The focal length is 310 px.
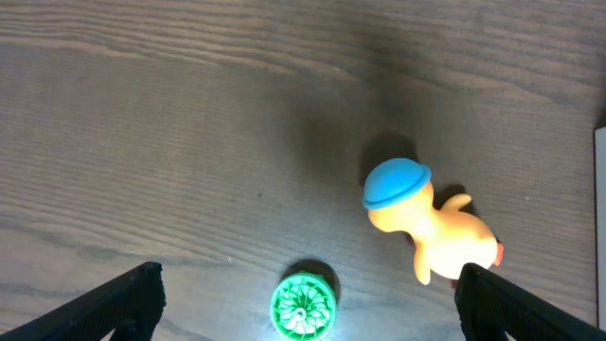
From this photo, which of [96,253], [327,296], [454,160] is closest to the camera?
[327,296]

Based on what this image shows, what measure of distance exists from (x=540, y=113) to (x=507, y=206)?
0.278 ft

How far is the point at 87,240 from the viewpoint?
290 millimetres

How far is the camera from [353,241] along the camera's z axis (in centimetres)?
26.0

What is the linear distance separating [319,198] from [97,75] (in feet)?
0.863

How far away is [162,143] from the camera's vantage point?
0.295 m

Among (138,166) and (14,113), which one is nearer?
(138,166)

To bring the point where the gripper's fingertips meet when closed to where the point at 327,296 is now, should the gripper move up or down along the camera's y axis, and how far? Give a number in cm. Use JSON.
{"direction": "down", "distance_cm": 6.1}

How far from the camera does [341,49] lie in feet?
0.938

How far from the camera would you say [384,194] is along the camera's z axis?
0.214 metres

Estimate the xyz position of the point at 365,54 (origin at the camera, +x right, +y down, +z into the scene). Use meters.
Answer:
(0.056, -0.107, 0.282)

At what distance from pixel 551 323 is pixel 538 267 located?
22.9 centimetres

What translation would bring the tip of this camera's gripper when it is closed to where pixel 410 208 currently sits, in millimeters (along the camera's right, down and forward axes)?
(74, -8, 118)

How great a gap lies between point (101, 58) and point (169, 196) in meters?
0.168

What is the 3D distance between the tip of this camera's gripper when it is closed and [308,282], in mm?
149

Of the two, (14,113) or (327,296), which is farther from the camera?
(14,113)

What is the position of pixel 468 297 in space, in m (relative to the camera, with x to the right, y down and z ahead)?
(0.047, 0.037, 0.089)

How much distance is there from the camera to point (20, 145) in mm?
314

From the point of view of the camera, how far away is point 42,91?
321 mm

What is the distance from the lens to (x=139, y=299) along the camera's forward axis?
0.083 metres

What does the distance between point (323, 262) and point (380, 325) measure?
0.067 metres

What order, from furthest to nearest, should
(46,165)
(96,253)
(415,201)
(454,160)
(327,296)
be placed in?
(46,165) → (96,253) → (454,160) → (327,296) → (415,201)

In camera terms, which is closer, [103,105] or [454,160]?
[454,160]

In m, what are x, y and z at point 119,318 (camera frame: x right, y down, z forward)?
(-0.046, 0.036, 0.075)

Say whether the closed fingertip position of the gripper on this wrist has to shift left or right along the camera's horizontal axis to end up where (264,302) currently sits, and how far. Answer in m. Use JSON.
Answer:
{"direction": "left", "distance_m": 0.034}

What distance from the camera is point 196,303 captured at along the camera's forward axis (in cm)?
26.8

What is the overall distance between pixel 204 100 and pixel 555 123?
0.310 meters
